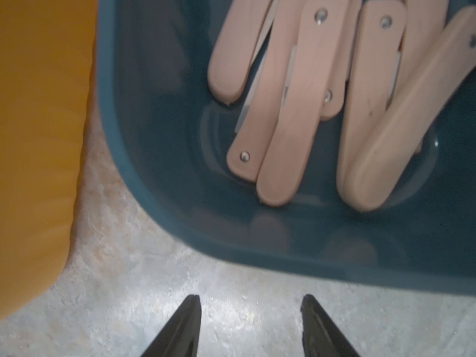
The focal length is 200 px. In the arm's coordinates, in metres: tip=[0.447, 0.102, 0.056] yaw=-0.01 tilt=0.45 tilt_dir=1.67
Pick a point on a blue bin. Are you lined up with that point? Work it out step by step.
Blue bin: at (452, 236)
Going straight down, the gripper lands at: (253, 268)
Offset right in the image ≈ 0.081 m
Offset up in the image ≈ 0.034 m
Image right, in the arm's axes = (cos(yaw), sin(yaw)) = (cos(-0.01), sin(-0.01)) = (1.000, -0.010)
Image up, in the arm's axes = (-sin(yaw), cos(yaw)) = (0.010, 1.000)
Move = offset right × image right + offset up × image up = 0.081 × (1.000, -0.010) + 0.034 × (0.010, 1.000) = (0.081, 0.033) m
New position = tip + move = (0.447, 0.102) + (0.081, 0.033) = (0.528, 0.135) m
Distance to move = √(0.081² + 0.033²) = 0.087 m
Lined up (within 0.02 m)? 0.087 ≥ 0.02, so no
